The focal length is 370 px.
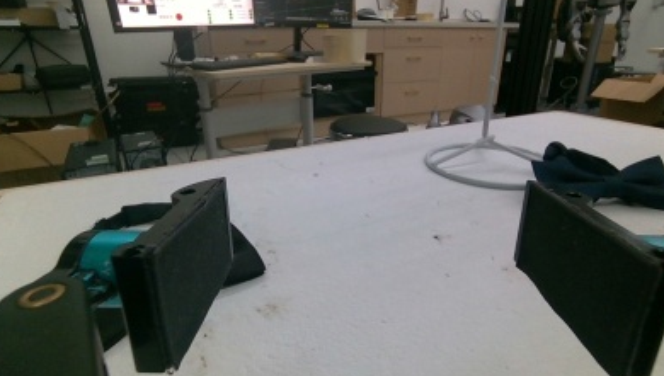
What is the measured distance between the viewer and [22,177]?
195.8 cm

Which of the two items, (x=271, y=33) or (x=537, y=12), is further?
(x=271, y=33)

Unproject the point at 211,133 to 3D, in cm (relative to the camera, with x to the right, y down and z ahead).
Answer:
(-57.6, -26.2, 177.7)

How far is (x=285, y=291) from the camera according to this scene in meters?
0.209

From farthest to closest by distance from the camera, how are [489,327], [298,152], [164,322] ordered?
[298,152]
[489,327]
[164,322]

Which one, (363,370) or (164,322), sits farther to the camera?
(363,370)

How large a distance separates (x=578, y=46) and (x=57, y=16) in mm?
3680

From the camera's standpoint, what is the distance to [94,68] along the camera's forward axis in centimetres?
232.8

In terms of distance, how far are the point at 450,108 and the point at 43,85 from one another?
2962 millimetres

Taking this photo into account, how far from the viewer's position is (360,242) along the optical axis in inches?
10.04

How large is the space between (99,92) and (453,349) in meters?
2.780

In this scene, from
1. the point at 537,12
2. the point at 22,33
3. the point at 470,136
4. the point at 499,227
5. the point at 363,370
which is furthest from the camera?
the point at 22,33

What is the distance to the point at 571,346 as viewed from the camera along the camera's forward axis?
16.8 centimetres

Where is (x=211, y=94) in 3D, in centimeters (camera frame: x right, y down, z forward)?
(-79.7, -62.3, 245.3)

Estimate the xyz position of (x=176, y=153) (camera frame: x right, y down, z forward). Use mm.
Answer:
(-1043, -229, 2484)

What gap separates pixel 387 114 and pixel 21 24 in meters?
2.454

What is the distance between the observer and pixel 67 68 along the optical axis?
232.6 centimetres

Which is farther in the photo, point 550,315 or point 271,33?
point 271,33

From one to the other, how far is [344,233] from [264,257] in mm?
60

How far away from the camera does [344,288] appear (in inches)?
8.25

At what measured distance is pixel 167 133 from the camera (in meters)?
2.518

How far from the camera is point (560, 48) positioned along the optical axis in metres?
3.141

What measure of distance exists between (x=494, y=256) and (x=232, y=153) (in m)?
2.411
